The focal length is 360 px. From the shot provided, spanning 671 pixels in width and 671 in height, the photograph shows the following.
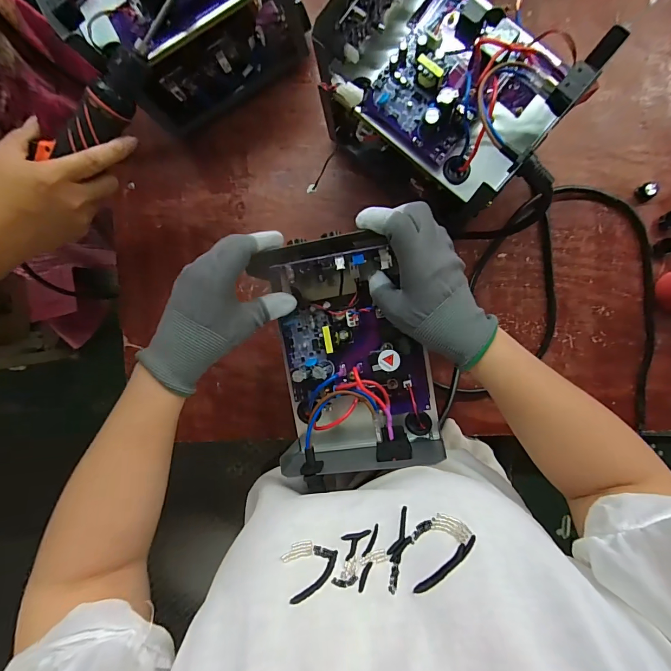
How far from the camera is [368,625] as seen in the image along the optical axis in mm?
188

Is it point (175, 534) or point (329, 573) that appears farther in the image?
point (175, 534)

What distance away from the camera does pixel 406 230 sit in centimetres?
28.5

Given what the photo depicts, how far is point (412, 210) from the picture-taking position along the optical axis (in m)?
0.307

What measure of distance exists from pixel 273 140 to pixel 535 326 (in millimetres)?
436

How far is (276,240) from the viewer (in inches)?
12.81

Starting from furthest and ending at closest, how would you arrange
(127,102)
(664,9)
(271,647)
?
1. (664,9)
2. (127,102)
3. (271,647)

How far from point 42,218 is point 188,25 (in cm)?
24.7

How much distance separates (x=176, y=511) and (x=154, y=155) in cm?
55.3

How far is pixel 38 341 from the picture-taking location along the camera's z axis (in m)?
1.251

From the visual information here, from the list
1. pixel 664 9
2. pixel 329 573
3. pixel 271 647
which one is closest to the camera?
pixel 271 647

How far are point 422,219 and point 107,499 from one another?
0.338 metres

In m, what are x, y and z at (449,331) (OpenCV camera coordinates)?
(0.095, -0.003, 0.302)

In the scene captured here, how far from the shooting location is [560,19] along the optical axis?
46.4 cm

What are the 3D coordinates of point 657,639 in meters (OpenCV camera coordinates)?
(0.160, 0.151, 0.170)

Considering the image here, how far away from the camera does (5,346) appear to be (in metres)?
1.188

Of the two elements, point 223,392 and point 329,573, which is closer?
point 329,573

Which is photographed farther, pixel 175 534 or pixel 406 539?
pixel 175 534

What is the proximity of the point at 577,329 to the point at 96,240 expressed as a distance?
800mm

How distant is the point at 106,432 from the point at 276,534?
0.167 meters

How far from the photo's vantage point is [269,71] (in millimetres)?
495

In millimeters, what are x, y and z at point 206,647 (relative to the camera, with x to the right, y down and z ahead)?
(-71, 171, 194)

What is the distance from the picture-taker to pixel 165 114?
496 mm
